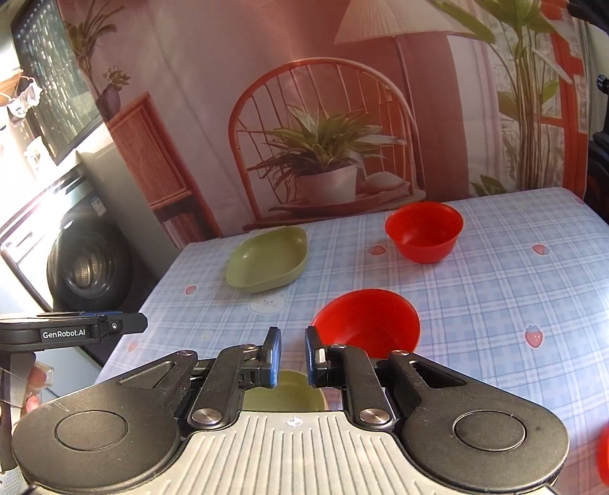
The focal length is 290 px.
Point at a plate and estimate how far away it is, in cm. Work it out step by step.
Position in the image: (269, 260)
Opposite edges: (226, 273), (307, 249)
Apparent size = sqrt((307 - 226)^2 + (273 - 249)^2) = 84 px
Physical size ≈ 14.4 cm
Distance from the camera = focal length * physical size / apparent size = 290 * 14.4 / 84 = 49.7 cm
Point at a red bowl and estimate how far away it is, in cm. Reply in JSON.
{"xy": [423, 231], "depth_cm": 41.0}
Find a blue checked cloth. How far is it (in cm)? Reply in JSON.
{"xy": [514, 308], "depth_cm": 26.0}
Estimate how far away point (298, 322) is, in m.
0.379
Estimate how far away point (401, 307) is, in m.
0.283
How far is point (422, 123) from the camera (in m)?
0.482
